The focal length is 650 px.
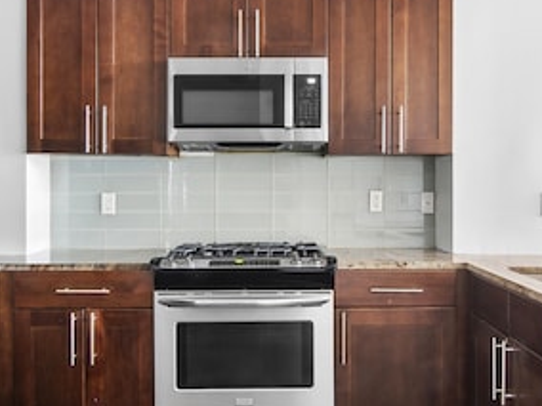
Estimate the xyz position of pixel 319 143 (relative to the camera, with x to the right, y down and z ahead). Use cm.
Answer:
(23, -28, 308)

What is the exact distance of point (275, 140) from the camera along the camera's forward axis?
2.97 meters

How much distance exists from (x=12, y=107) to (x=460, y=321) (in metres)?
2.27

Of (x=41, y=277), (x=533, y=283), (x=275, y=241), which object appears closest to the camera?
(x=533, y=283)

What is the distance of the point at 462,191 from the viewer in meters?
3.11

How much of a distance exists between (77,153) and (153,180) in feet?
1.45

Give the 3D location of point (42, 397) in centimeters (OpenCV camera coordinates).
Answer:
(-96, 82, 280)

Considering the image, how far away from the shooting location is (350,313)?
2772 mm

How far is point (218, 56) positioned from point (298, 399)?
1.58 metres

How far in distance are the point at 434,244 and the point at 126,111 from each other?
5.52 feet

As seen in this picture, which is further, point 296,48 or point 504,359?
point 296,48

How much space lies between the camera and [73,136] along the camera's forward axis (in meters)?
3.07

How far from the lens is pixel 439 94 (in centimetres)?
306

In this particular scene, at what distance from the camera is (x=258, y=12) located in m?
3.04

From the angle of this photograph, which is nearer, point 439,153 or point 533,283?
point 533,283

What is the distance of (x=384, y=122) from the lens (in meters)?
3.05

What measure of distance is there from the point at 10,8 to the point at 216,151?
1173 millimetres

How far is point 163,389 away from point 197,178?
112 centimetres

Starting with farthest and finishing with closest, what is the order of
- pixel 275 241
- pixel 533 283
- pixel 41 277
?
1. pixel 275 241
2. pixel 41 277
3. pixel 533 283

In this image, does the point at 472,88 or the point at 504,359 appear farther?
the point at 472,88

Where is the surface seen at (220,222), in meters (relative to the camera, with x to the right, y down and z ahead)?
(-0.26, 0.10, 3.38)

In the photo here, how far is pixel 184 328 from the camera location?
2.73 meters

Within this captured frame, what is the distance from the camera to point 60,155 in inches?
128
